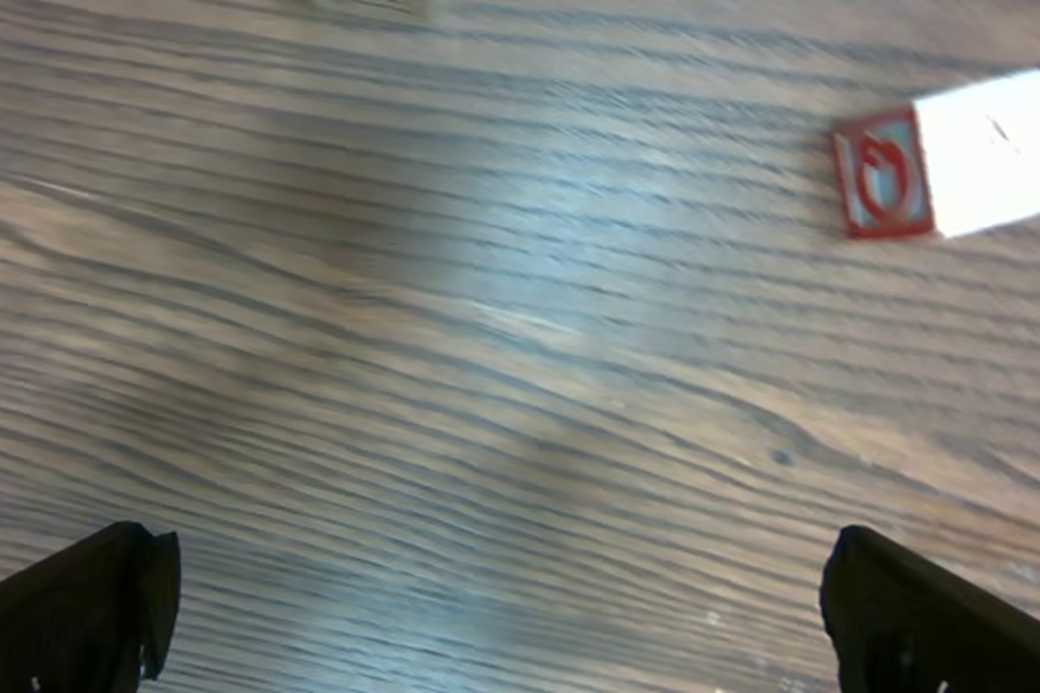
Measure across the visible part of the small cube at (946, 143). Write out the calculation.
Actual span ≈ 3.0 cm
Endpoints: (935, 95), (969, 232)
Span in pixels = √((969 - 935)² + (232 - 95)²) = 141 px
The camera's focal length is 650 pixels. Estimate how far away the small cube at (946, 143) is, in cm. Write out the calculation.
Depth = focal length × actual span / span in pixels = 650 × 3.0 / 141 = 13.8 cm
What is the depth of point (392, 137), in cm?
15.5
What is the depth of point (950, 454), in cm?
17.7
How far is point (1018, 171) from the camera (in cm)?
13.9
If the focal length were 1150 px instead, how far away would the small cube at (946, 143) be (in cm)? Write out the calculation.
Depth = focal length × actual span / span in pixels = 1150 × 3.0 / 141 = 24.5 cm
